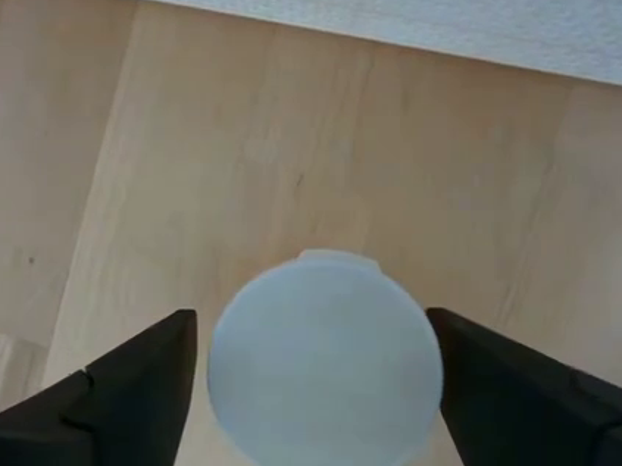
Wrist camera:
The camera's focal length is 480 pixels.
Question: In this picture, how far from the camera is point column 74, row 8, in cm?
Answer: 14.7 cm

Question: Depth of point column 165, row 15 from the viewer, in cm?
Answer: 14.8 cm

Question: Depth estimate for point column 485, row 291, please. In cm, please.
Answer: 15.2 cm

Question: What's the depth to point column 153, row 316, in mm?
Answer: 151 mm

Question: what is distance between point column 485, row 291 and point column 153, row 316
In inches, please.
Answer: 4.1 in

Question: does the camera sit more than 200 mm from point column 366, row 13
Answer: no

